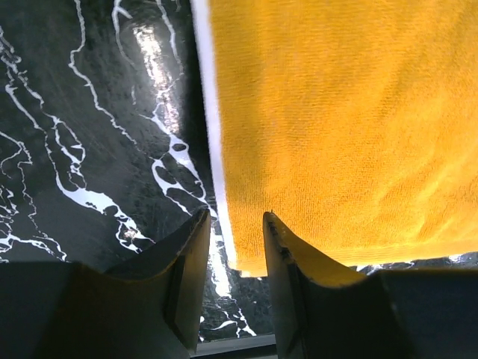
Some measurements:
1. Measure the gap from the fingertips to the orange-yellow towel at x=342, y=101.
A. 7.8 centimeters
B. 5.3 centimeters
C. 11.6 centimeters
A
